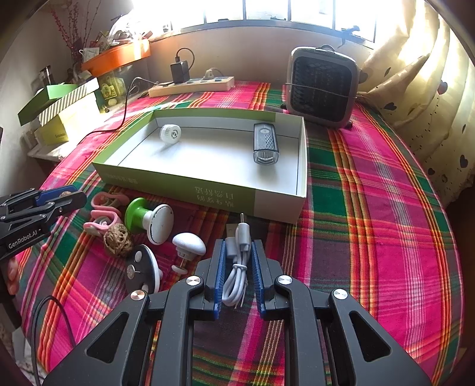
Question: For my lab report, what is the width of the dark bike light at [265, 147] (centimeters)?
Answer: 2.6

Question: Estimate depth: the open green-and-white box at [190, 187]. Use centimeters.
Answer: 15.0

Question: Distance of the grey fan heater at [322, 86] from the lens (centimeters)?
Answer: 21.9

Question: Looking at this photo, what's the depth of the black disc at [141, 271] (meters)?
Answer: 0.110

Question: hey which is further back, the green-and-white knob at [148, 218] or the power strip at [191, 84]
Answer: power strip

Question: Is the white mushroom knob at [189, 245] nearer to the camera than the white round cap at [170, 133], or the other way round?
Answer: white mushroom knob

